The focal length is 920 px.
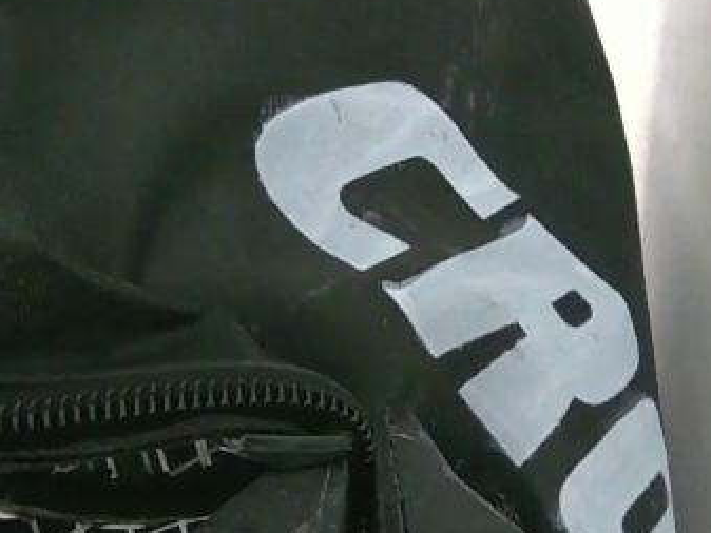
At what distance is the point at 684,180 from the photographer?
0.23 metres

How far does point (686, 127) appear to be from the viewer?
0.760 feet

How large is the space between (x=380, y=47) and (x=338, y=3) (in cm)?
1.1

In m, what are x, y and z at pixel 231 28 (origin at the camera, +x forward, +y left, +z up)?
(0.141, 0.019, 0.036)

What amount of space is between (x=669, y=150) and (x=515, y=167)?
8.0 cm

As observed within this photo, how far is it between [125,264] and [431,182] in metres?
0.06

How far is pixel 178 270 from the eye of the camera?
12.9 centimetres

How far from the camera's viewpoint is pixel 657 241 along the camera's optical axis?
0.25 m

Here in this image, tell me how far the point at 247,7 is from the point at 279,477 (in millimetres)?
75

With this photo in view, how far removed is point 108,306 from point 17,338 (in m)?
0.01

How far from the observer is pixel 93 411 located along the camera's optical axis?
4.08 inches

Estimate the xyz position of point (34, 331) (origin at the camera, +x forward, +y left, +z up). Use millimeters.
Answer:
(111, 39, -8)

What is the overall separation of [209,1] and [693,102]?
140 millimetres

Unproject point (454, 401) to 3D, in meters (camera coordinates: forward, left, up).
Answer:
(0.152, -0.017, -0.023)

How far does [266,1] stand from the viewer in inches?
5.70

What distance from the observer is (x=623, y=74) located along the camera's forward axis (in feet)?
0.83

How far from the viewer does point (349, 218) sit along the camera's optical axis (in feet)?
0.49

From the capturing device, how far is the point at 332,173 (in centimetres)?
15.1
